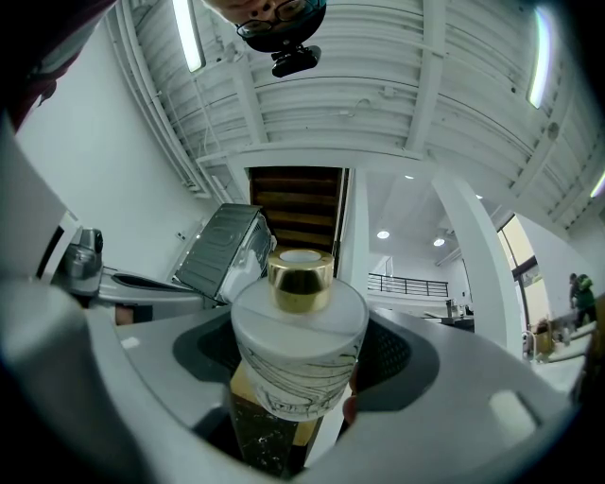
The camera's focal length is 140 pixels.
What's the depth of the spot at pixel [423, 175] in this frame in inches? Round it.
44
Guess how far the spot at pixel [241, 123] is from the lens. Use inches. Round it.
53
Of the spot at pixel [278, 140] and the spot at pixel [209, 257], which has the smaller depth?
spot at pixel [209, 257]
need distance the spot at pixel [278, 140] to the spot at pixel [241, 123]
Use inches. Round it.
20
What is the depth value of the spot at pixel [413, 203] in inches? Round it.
154
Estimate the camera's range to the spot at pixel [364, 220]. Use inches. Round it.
38
